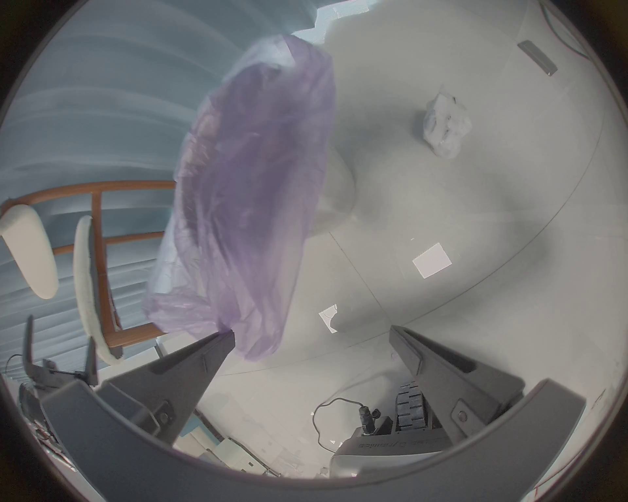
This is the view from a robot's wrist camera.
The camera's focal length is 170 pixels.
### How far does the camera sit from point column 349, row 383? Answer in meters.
approx. 0.381 meters

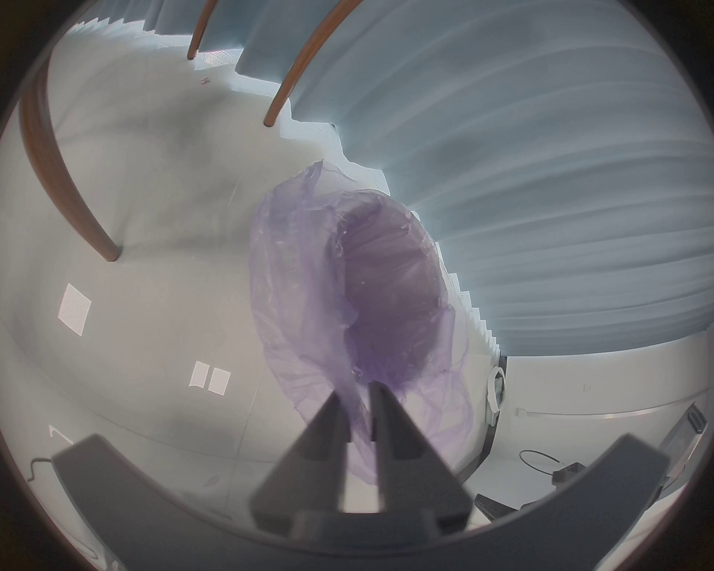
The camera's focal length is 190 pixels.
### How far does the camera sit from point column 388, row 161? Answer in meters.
approx. 0.506 meters

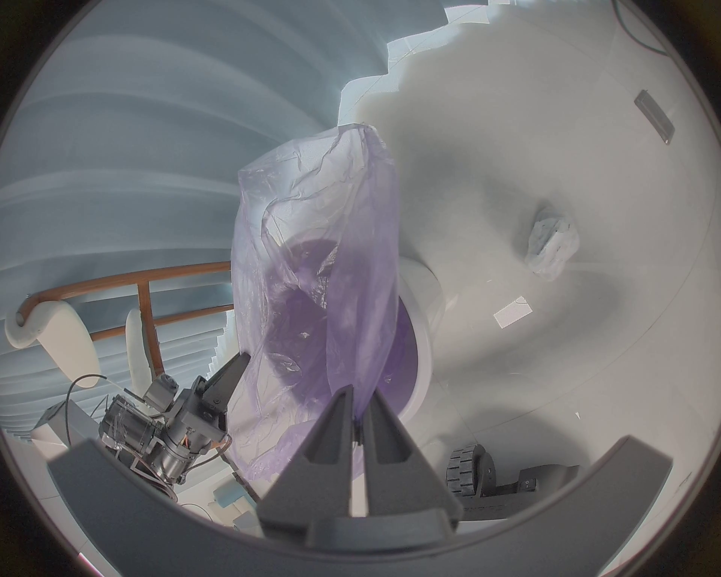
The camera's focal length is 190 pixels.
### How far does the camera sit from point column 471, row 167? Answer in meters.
approx. 0.277 meters

